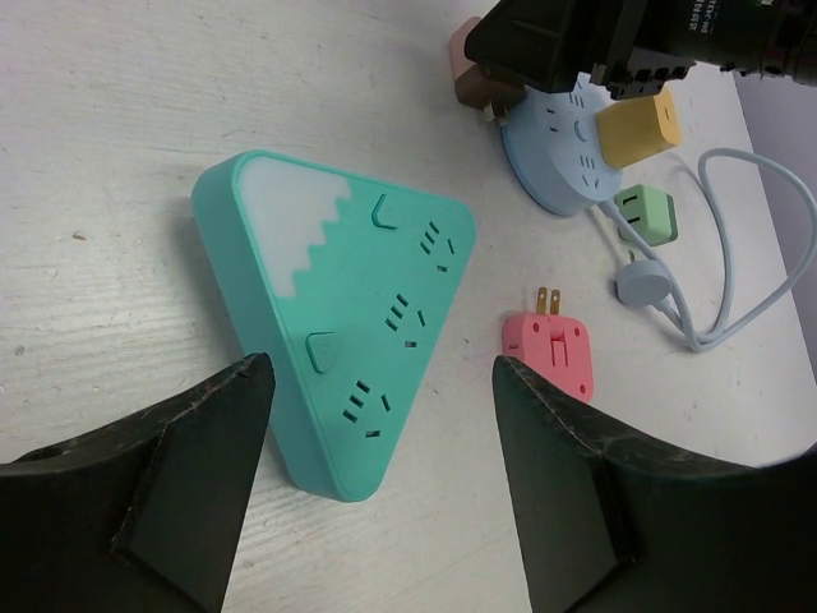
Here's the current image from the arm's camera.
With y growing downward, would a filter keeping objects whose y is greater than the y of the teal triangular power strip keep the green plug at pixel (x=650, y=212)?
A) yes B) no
B
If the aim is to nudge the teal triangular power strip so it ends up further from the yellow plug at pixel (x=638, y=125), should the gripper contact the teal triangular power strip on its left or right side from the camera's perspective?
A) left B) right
B
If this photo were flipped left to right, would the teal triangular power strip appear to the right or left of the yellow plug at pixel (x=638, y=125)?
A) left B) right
B
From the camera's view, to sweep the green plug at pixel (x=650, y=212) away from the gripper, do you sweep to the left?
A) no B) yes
A
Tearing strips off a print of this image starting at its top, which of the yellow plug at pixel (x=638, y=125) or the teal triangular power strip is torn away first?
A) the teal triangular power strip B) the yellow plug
B
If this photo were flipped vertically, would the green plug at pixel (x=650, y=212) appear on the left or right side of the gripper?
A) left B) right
B
